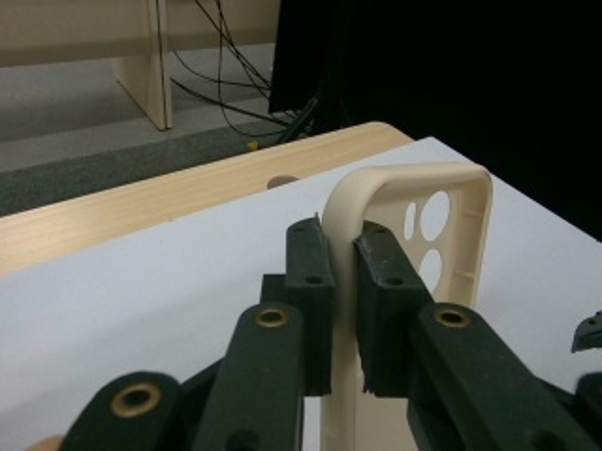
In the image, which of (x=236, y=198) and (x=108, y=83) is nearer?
(x=236, y=198)

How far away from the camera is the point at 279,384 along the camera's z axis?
0.055 meters

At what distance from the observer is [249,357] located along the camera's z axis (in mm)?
61

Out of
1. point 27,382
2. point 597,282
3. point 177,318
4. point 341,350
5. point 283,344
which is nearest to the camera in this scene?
point 283,344

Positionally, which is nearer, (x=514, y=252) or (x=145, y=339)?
(x=145, y=339)

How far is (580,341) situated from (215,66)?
233.8 cm

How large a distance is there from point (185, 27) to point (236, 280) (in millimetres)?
1471

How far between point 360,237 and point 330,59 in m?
1.409

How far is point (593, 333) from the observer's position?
0.681 ft

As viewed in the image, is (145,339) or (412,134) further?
(412,134)

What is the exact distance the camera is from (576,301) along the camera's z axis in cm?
38.2

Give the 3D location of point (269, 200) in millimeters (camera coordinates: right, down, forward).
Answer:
(-33, -27, 438)

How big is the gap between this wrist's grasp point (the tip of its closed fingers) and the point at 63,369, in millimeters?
248

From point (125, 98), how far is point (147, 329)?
6.144 ft

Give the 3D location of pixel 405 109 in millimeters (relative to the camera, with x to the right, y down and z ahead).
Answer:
(331, -366, 1289)

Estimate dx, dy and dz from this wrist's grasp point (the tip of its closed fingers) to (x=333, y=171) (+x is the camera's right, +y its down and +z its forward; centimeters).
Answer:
(3.0, -7.2, 38.1)

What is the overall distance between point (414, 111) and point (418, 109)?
17 mm

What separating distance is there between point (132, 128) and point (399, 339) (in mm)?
1851

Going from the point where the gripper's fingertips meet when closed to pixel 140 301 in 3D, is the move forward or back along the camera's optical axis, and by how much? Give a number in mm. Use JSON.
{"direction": "forward", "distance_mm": 207}

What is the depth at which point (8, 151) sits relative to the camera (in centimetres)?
150.0

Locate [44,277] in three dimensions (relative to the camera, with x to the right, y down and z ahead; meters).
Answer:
(-0.205, 0.041, 0.324)

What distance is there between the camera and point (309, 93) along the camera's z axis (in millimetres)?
1531

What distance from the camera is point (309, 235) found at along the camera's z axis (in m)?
0.101

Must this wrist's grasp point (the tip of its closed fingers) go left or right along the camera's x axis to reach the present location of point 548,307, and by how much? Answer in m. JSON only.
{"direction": "right", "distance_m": 0.218}

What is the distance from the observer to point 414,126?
1.283 meters

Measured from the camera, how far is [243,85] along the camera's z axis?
213.3 centimetres

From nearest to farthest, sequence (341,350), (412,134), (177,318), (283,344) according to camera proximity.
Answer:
(283,344), (341,350), (177,318), (412,134)
